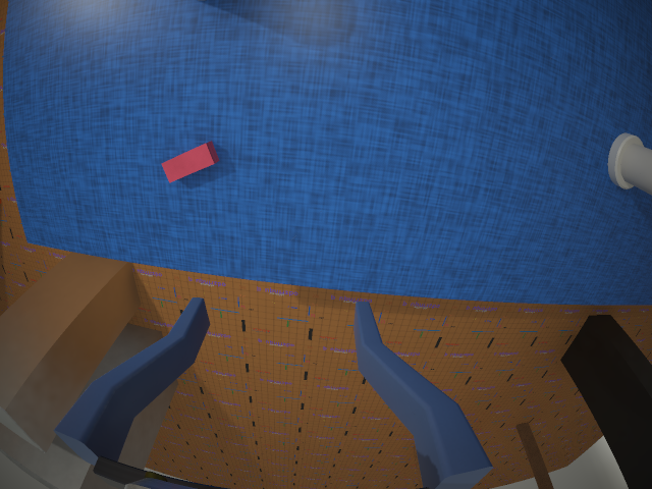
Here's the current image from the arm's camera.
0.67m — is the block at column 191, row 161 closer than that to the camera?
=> Yes.
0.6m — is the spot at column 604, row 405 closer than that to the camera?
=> No.
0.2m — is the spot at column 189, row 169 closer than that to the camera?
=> No.
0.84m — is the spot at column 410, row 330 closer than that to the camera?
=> No.
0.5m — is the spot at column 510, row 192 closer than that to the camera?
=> Yes.
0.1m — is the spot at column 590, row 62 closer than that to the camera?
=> No.
